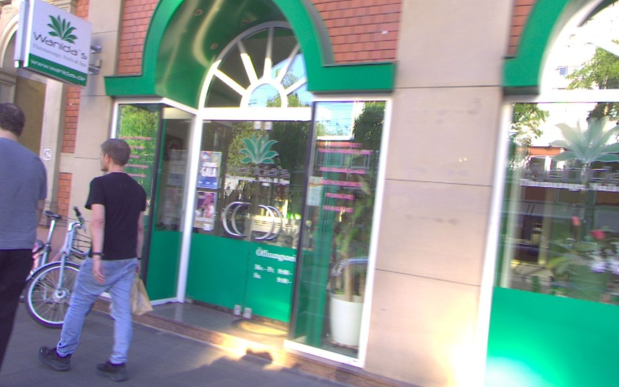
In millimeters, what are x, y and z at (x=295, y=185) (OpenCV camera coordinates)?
(-317, -154, 10726)

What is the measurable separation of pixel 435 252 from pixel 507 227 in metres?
0.59

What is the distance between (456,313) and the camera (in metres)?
3.63

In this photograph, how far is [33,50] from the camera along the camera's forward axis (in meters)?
5.05

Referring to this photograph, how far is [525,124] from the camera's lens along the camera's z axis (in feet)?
12.9

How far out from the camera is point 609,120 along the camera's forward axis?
11.3ft

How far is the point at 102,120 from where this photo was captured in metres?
5.68

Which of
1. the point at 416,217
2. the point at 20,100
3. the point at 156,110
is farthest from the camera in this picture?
the point at 20,100

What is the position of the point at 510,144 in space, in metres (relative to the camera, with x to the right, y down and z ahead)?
(1.55, -0.36, 3.77)

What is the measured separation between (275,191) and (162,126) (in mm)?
4692

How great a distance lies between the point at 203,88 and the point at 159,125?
753mm

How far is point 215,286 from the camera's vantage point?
5508mm

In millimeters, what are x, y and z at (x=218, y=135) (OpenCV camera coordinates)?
(-1689, -1026, 8940)

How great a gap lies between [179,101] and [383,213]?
2.87 metres

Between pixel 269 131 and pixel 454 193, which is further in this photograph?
pixel 269 131

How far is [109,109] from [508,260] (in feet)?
14.9

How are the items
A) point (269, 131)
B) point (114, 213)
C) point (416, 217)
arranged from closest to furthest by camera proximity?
point (114, 213) → point (416, 217) → point (269, 131)

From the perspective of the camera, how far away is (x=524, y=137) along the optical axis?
3678mm

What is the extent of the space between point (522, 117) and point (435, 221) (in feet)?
3.54

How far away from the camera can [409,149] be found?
3.91 meters

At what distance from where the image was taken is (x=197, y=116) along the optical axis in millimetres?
5822

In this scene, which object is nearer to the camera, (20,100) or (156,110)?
(156,110)

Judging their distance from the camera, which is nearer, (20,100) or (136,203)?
(136,203)
